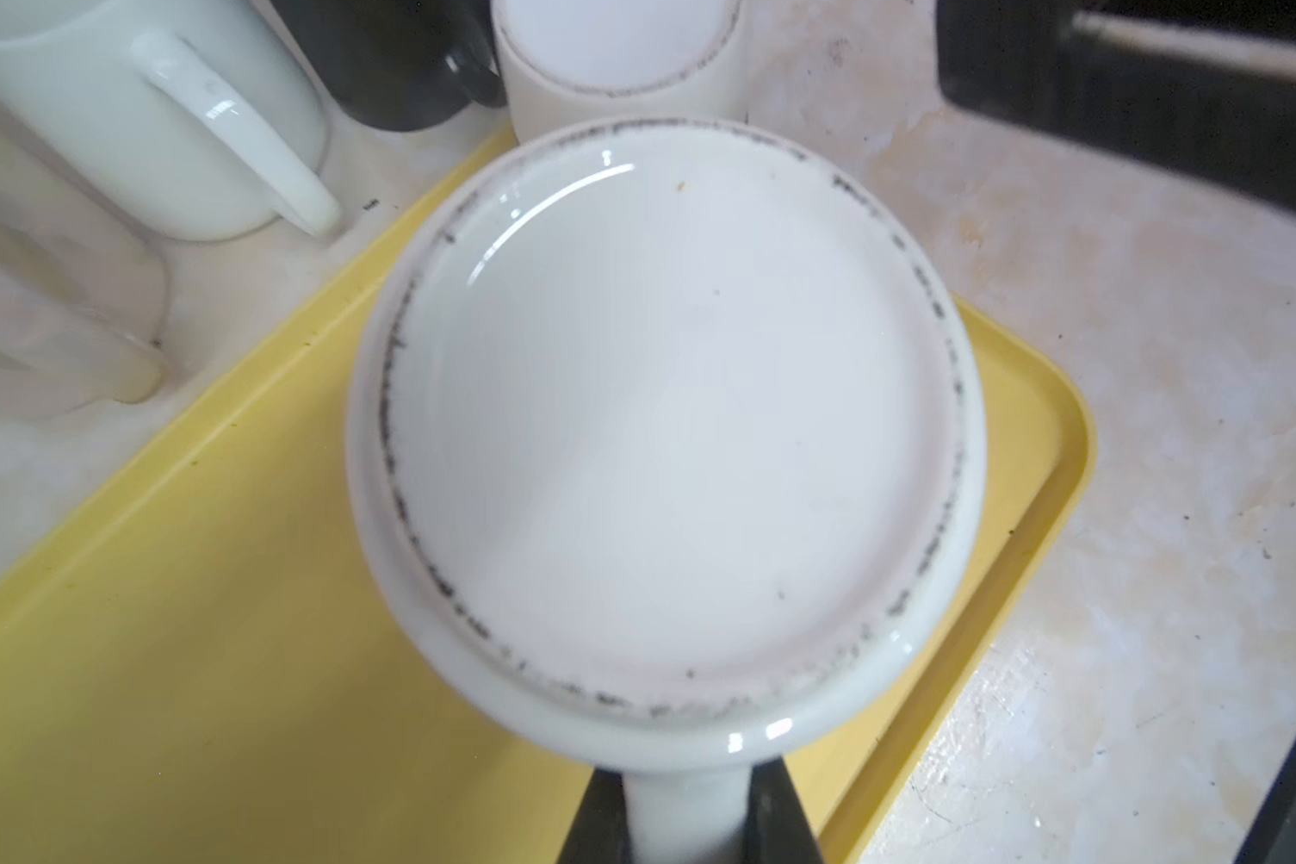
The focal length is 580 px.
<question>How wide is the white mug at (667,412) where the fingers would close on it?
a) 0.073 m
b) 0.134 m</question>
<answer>a</answer>
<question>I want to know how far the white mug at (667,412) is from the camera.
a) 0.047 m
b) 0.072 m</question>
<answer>b</answer>
